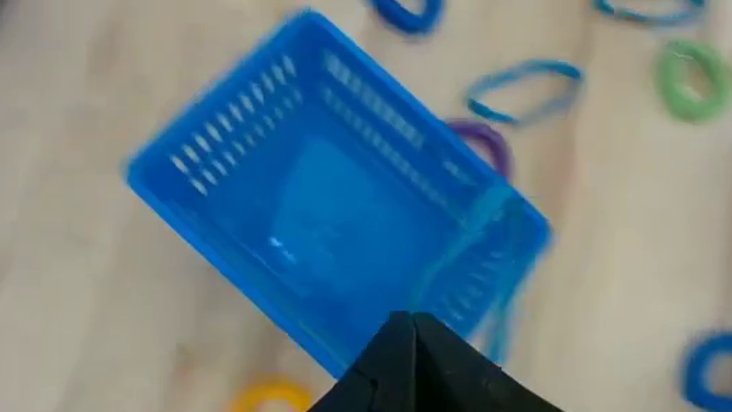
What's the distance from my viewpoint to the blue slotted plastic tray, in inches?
Maybe 9.8 inches.

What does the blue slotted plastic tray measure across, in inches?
My estimate is 6.0 inches.

